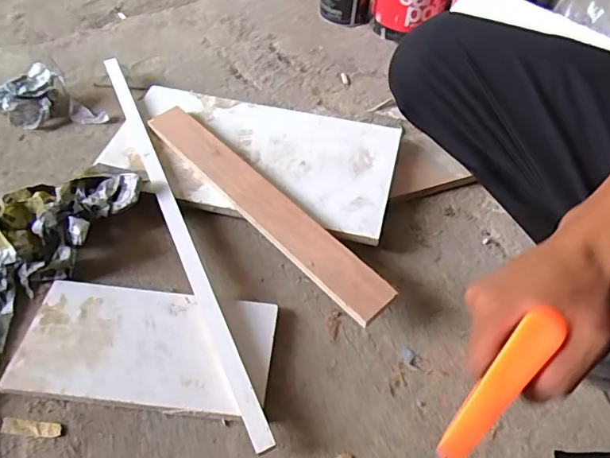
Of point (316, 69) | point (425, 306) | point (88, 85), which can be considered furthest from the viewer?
point (316, 69)

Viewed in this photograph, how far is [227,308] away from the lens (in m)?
0.581

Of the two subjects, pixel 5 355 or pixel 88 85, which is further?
pixel 88 85

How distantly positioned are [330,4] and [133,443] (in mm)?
907

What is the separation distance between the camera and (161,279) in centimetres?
61.0

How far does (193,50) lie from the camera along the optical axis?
952 millimetres

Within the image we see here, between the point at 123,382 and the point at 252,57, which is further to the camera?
the point at 252,57

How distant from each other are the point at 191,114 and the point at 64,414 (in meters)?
0.469

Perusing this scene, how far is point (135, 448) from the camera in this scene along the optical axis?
0.490 m

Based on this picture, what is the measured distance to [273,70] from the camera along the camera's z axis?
0.930m

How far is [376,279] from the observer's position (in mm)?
565

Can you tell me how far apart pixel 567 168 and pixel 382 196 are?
0.910 ft

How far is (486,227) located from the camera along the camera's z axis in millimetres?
708

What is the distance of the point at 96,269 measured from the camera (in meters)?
0.617

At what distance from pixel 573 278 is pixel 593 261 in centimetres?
2.0

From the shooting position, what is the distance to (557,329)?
26.1cm

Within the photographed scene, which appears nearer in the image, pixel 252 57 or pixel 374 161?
pixel 374 161

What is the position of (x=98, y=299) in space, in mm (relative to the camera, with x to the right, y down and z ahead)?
(-244, 83, 573)

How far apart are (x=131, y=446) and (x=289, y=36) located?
0.834 metres

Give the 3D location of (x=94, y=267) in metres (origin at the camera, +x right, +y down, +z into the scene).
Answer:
(-0.268, 0.049, 0.618)

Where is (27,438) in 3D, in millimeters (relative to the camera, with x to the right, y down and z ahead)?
(-277, 209, 486)

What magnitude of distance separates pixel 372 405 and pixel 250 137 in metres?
0.427

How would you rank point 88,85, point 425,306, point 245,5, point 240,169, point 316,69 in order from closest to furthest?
point 425,306, point 240,169, point 88,85, point 316,69, point 245,5
